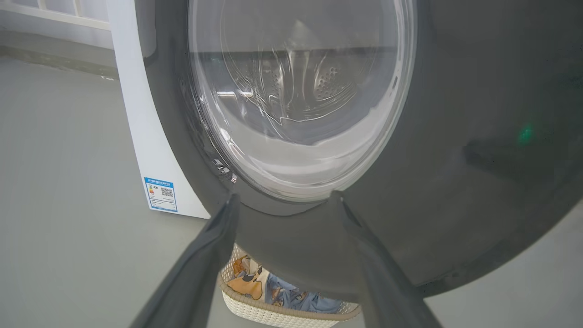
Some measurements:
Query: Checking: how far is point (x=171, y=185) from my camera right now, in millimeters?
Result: 518 millimeters
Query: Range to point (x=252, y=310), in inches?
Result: 15.1 inches
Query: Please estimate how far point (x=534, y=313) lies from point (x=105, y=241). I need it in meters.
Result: 1.158 meters
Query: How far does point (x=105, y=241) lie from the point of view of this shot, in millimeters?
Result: 505 millimeters
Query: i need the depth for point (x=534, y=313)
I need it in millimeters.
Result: 598 millimeters
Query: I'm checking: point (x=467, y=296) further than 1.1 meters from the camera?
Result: no
